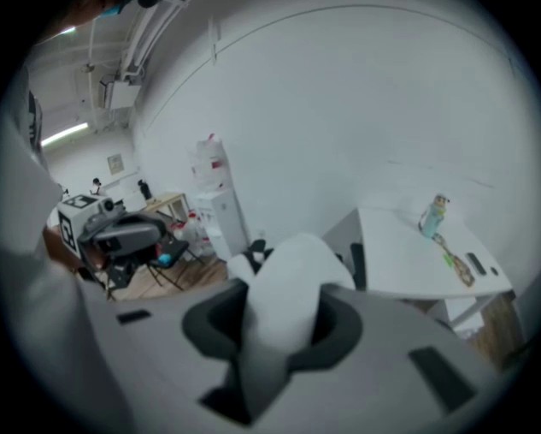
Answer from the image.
pixel (x=223, y=252) depth from viewpoint ... 1.38 metres
closer one (pixel (x=189, y=227), pixel (x=167, y=172)) ... pixel (x=189, y=227)
camera-to-pixel (x=302, y=143) distance ... 0.74 metres
closer to camera (pixel (x=360, y=283) vs pixel (x=174, y=224)) ... pixel (x=360, y=283)
pixel (x=368, y=247) distance from lens ... 0.45 metres
true distance pixel (x=174, y=224) to pixel (x=302, y=143) ... 1.69 metres
distance pixel (x=167, y=172) to pixel (x=360, y=283) ... 2.80 metres
pixel (x=223, y=252) to pixel (x=368, y=247) straight line ... 1.35 metres
